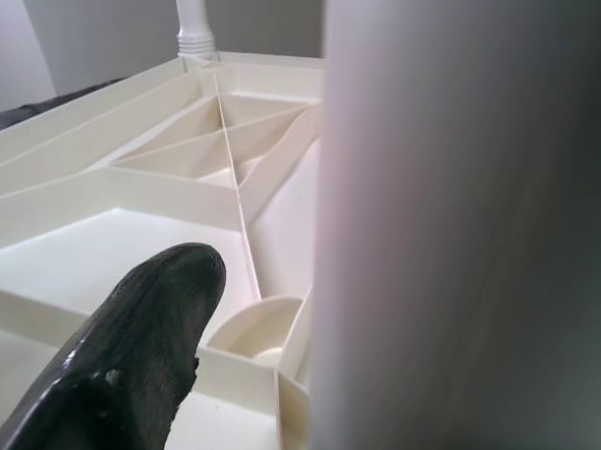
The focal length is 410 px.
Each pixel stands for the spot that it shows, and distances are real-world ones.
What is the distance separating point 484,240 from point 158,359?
58mm

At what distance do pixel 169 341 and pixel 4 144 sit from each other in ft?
1.124

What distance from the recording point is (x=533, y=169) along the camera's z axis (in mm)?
80

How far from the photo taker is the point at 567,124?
2.95 inches

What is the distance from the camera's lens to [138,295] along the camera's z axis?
0.071m

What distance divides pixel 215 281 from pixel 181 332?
1.7cm

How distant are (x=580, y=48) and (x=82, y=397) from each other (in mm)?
97

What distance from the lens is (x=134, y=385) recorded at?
0.200 feet

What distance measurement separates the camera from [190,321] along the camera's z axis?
0.263ft

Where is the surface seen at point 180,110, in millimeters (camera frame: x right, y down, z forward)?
(-136, -130, 466)

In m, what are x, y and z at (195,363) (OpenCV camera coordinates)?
(-0.022, 0.030, 0.088)

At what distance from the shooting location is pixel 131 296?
7.1 centimetres

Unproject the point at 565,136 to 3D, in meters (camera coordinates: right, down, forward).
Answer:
(0.050, -0.017, 0.076)

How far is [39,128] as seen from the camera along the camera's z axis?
1.159 feet

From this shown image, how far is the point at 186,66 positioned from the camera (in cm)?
54.8

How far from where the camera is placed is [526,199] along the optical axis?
7.8 centimetres
